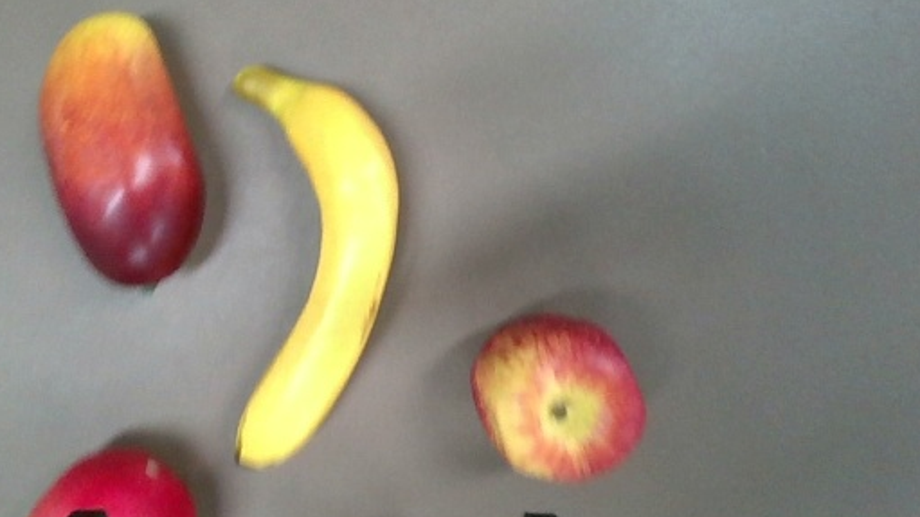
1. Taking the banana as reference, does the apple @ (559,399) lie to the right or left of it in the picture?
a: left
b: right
b
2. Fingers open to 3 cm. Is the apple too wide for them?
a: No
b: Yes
b
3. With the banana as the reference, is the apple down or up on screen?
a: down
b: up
a
